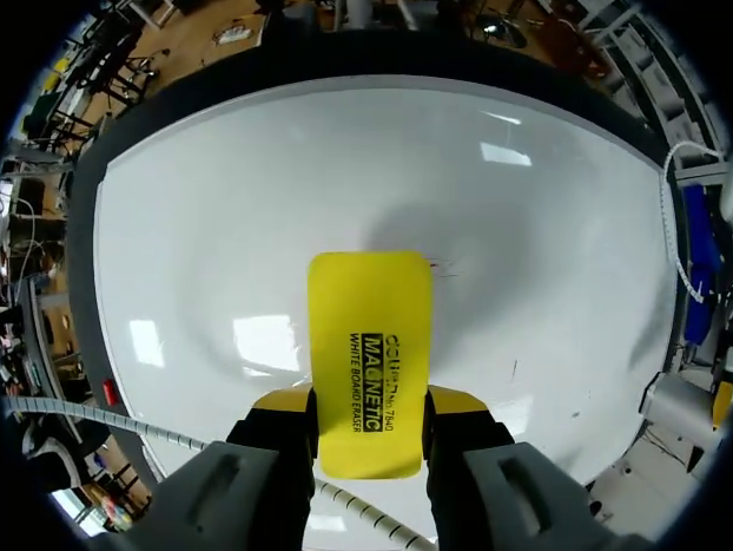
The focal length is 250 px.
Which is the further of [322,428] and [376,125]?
[376,125]

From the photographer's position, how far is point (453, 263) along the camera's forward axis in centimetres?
16.3

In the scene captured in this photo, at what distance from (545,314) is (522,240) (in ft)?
0.216

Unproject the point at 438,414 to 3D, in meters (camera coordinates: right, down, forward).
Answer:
(0.025, 0.047, 0.073)

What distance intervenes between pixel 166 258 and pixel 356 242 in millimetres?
168

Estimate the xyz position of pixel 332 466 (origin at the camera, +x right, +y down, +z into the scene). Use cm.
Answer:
(-1.5, 8.4, 8.6)

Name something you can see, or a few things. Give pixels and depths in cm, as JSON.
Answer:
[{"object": "eraser", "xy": [371, 335], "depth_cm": 8.7}, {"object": "whiteboard", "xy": [259, 204], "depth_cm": 16.2}]

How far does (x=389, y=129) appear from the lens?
156 mm

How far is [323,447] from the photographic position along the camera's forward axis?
85 mm

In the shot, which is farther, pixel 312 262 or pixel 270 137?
pixel 270 137

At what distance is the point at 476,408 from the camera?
73 mm

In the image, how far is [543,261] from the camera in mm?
162

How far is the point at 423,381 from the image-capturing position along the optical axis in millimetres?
87

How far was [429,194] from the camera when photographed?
0.524 feet

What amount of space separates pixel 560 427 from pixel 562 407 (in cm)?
3.3

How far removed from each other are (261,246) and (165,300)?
0.371 ft

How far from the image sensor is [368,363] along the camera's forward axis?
87 mm
